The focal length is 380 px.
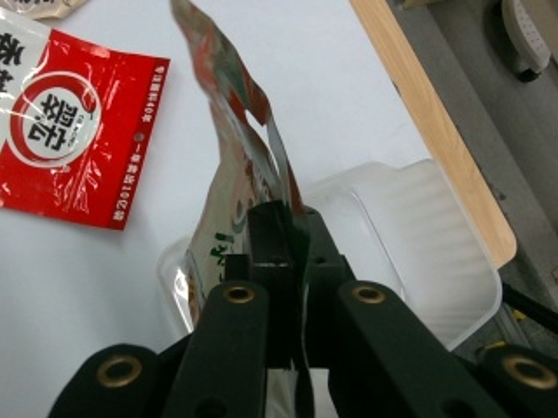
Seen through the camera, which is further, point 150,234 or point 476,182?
point 476,182

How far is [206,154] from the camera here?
32.8 cm

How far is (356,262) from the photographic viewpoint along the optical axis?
1.184 ft

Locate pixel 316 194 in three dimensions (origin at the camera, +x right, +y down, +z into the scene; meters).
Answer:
(0.034, -0.014, 0.362)

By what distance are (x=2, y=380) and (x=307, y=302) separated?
250 millimetres

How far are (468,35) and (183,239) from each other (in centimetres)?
174.1

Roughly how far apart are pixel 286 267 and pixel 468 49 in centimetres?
182.3

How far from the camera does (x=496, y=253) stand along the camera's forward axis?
0.473 m

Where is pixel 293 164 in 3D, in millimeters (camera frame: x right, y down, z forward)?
(13, -42, 363)

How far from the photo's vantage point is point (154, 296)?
27.7 cm

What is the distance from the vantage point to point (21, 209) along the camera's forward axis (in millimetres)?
251

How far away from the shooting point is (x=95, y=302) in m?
0.259

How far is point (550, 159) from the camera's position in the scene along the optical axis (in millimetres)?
1605

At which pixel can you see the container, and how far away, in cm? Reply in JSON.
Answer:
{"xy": [417, 253], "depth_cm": 35.7}

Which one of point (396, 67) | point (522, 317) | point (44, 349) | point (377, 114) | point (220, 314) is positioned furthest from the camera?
point (522, 317)

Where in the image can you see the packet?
(241, 164)

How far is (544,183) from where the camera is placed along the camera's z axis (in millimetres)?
1549

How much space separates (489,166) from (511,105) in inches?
13.75

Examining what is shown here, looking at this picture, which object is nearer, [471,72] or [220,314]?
[220,314]
